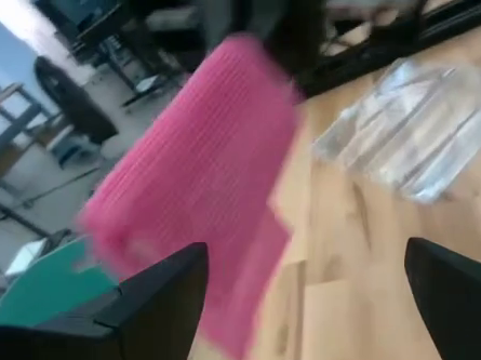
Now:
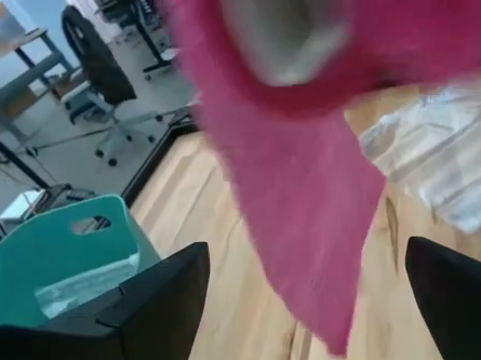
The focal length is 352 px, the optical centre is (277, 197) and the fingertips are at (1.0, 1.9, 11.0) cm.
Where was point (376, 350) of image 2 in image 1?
[360, 329]
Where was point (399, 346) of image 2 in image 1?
[379, 321]
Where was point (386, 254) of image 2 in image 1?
[359, 238]
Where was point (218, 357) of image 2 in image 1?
out of view
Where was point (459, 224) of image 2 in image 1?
[420, 197]
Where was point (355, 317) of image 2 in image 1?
[338, 301]
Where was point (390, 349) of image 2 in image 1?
[372, 325]
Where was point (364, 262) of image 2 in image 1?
[339, 246]
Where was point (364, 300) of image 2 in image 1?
[345, 282]
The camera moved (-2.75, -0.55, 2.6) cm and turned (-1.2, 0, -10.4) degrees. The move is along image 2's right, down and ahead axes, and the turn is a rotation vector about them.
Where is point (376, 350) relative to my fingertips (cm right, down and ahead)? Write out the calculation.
Same point in image 1: (360, 329)
Lens distortion: small
Corrected for the turn = (360, 329) rotated by (1.2, 0, 10.4) degrees = (335, 333)
Shift in x = 335 − 376 = -41 px
Pixels from centre = 335 − 277 = 58 px
Depth = (focal length × move right − pixels from centre × move ahead) / shift = (352 × (-2.75) − 58 × 2.6) / (-41) = (-968 − 150.8) / (-41) = -1118.8 / (-41) = 27.3 cm
Right of the camera ≈ 7.8 cm
Down from the camera ≈ 12.0 cm
From the fingertips = (right, down, depth) − fingertips = (7.8, 12.0, 27.3) − (1.0, 1.9, 11.0) = (6.8, 10.1, 16.3) cm
Between the fingers? no
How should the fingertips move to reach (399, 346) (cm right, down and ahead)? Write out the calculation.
Same point in image 1: (379, 321)
Lens distortion: small
Corrected for the turn = (379, 321) rotated by (1.2, 0, 10.4) degrees = (355, 329)
Shift in x = 355 − 399 = -44 px
Pixels from centre = 355 − 277 = 78 px
Depth = (focal length × move right − pixels from centre × move ahead) / shift = (352 × (-2.75) − 78 × 2.6) / (-44) = (-968 − 202.8) / (-44) = -1170.8 / (-44) = 26.6 cm
Right of the camera ≈ 9.3 cm
Down from the camera ≈ 11.4 cm
From the fingertips = (right, down, depth) − fingertips = (9.3, 11.4, 26.6) − (1.0, 1.9, 11.0) = (8.3, 9.5, 15.6) cm
Between the fingers? no
